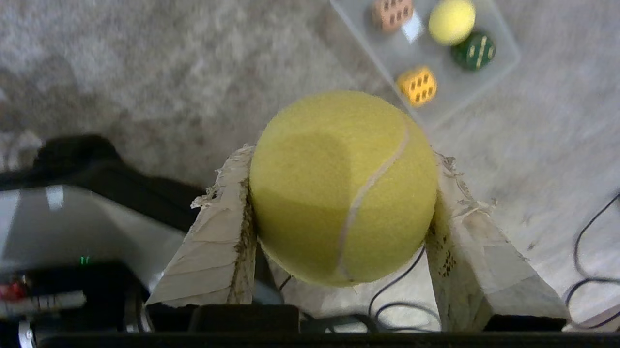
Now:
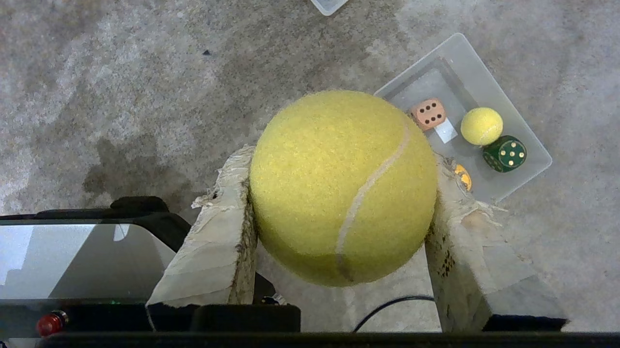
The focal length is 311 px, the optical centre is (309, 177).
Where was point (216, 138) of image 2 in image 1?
[146, 55]
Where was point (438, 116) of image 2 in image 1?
[404, 10]
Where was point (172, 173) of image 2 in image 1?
[104, 102]
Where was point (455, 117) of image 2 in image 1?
[423, 8]
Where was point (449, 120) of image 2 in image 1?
[416, 14]
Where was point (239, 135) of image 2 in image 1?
[173, 49]
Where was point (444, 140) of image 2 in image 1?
[410, 40]
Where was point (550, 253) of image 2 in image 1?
[506, 148]
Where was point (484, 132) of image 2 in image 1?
[454, 31]
